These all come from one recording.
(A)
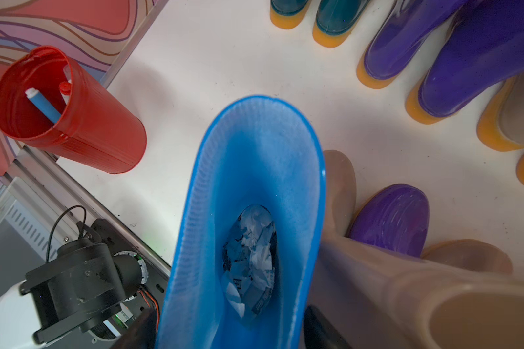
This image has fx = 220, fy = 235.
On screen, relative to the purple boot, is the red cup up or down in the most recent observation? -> up
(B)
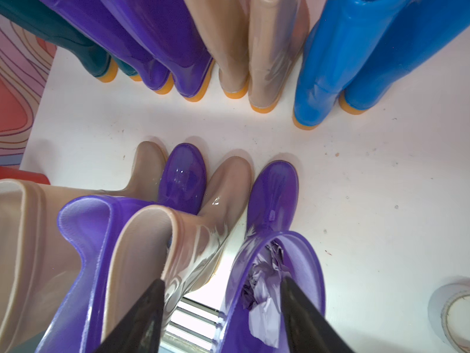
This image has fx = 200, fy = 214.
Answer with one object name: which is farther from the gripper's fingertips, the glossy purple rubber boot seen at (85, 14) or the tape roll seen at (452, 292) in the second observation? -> the tape roll
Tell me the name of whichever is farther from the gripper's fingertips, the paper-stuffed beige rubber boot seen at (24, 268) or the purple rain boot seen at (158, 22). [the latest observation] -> the purple rain boot
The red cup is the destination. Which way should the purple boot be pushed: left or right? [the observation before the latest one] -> left
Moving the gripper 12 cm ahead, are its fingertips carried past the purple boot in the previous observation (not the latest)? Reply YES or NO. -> NO
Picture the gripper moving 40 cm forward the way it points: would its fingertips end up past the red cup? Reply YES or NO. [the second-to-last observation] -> YES
